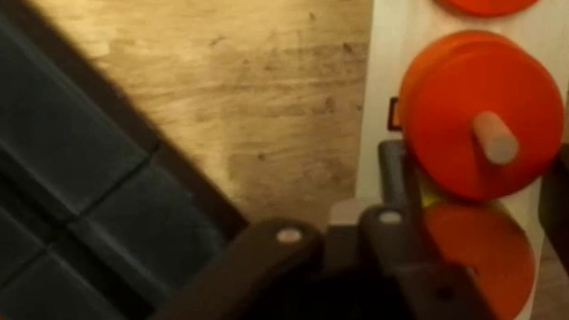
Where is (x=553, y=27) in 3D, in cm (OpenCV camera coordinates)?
(7.1, -3.5, 17.1)

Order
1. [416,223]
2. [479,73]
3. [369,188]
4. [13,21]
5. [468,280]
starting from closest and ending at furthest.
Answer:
[468,280], [416,223], [479,73], [13,21], [369,188]

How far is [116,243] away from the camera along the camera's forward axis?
0.189 m

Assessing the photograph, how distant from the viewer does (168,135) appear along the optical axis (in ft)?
0.642

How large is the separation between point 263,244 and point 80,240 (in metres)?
0.089

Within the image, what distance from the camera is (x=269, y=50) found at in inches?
7.31

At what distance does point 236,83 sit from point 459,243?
0.242ft

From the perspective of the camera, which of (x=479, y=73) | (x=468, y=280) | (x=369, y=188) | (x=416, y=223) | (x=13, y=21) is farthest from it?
(x=369, y=188)

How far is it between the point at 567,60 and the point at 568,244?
0.053m

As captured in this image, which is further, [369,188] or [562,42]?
[369,188]

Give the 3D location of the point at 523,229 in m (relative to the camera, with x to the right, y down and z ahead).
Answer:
(0.062, 0.018, 0.174)

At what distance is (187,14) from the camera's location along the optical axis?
18.4cm

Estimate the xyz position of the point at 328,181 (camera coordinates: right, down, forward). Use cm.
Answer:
(1.3, 0.6, 19.7)

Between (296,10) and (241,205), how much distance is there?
5.8cm

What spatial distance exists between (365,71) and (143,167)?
64 mm

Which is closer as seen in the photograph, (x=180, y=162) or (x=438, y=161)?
(x=438, y=161)

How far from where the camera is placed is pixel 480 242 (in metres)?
0.172

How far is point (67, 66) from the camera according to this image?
0.178m

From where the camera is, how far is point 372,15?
0.175 m

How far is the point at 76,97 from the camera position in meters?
0.175

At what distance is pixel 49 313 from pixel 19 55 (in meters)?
0.070

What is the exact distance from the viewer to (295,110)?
7.51 inches

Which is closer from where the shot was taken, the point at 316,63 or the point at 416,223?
the point at 416,223
